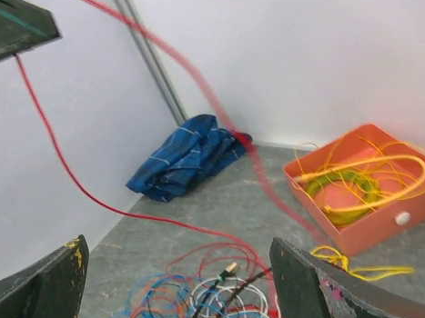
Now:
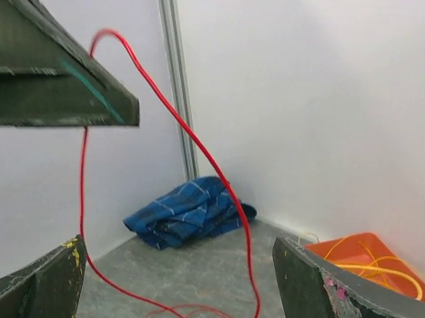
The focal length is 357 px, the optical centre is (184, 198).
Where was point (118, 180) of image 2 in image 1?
[109, 147]
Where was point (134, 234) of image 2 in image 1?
[140, 195]
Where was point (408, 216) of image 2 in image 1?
[401, 94]
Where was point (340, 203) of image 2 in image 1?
[330, 103]
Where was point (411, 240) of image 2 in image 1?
[411, 118]
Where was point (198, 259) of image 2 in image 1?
[205, 200]
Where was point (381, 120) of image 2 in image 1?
out of view
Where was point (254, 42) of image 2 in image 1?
out of view
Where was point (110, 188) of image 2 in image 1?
[103, 157]
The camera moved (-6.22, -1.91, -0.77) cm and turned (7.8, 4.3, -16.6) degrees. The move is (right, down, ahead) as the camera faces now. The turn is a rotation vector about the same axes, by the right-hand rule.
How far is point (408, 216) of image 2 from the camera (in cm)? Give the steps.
Match in image 1: (401, 94)
Lens distortion: small
With the camera's turn undone = (401, 94) rotated by (-7.8, -4.3, 16.6) degrees = (375, 206)
Disparity in x = 375 - 408 = -33 px
Pixels from centre = 375 - 184 = 191 px
Depth = (focal length * move right - pixels from centre * move ahead) / disparity = (357 * (-6.22) - 191 * (-0.77)) / (-33) = (-2220.54 - (-147.07)) / (-33) = -2073.47 / (-33) = 62.8 cm
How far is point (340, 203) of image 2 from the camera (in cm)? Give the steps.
Match in image 1: (330, 103)
Lens distortion: small
With the camera's turn undone = (330, 103) rotated by (-7.8, -4.3, 16.6) degrees = (311, 194)
Disparity in x = 311 - 340 = -29 px
Pixels from centre = 311 - 184 = 127 px
Depth = (focal length * move right - pixels from centre * move ahead) / disparity = (357 * (-6.22) - 127 * (-0.77)) / (-29) = (-2220.54 - (-97.79)) / (-29) = -2122.75 / (-29) = 73.2 cm
